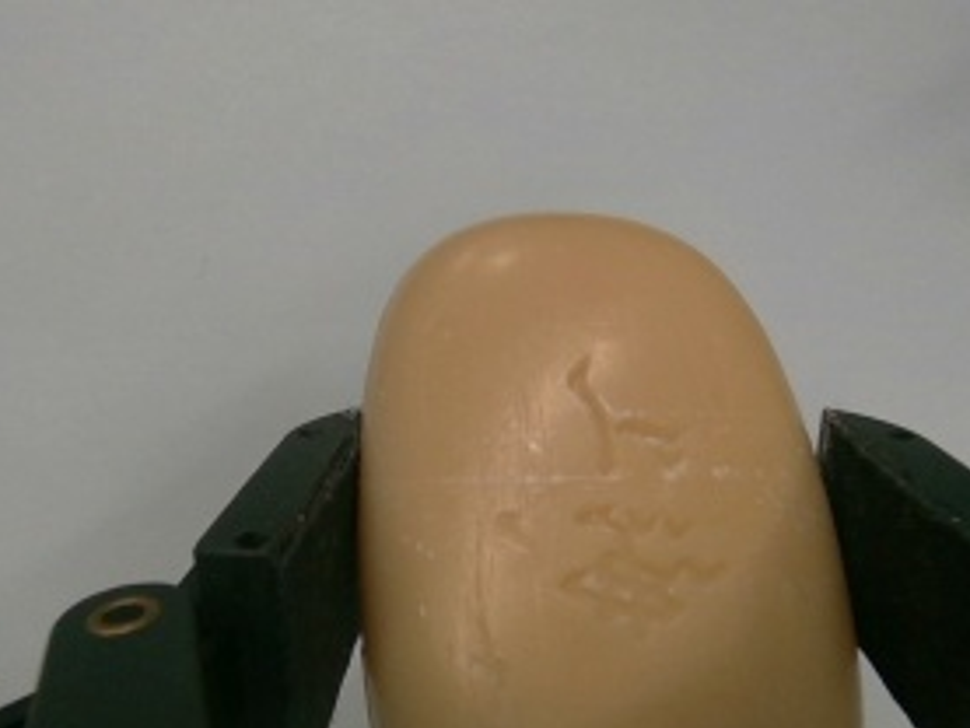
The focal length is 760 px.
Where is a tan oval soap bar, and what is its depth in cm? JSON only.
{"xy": [614, 687], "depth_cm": 7.4}
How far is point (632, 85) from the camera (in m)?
0.269
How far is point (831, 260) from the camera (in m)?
0.229
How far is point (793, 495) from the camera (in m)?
0.087
